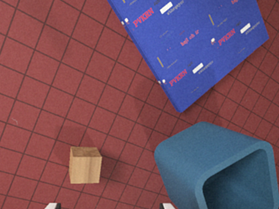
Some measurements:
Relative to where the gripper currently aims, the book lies 7.6 cm right and 12.7 cm up.
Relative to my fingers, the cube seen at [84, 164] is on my left.
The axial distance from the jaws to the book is 11.3 cm.
